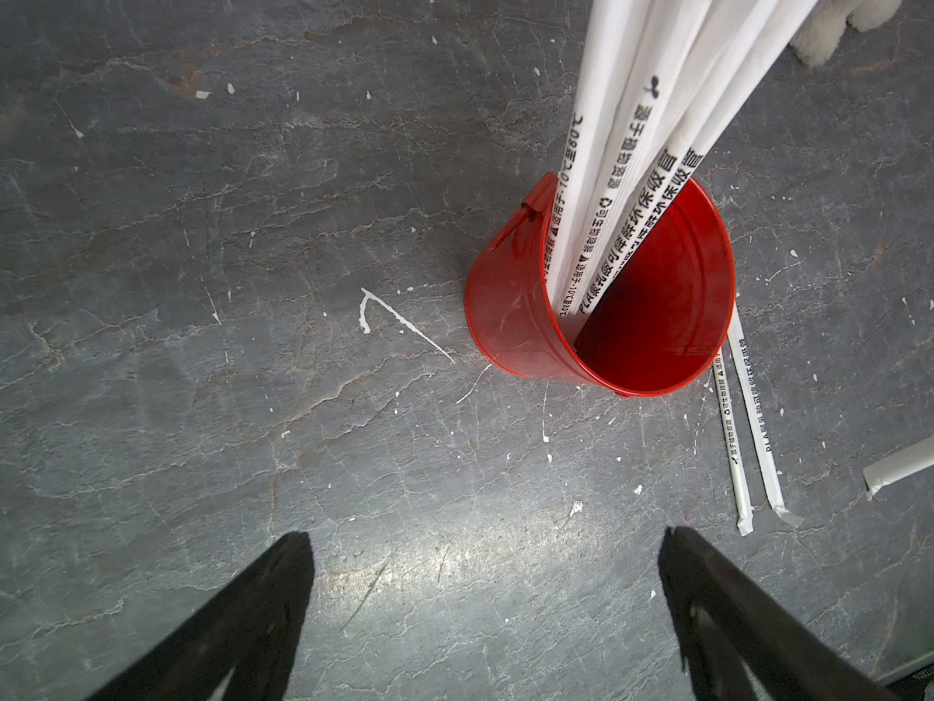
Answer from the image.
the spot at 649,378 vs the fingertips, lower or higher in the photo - higher
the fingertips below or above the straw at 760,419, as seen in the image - below
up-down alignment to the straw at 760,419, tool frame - down 118 mm
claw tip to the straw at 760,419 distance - 324 mm
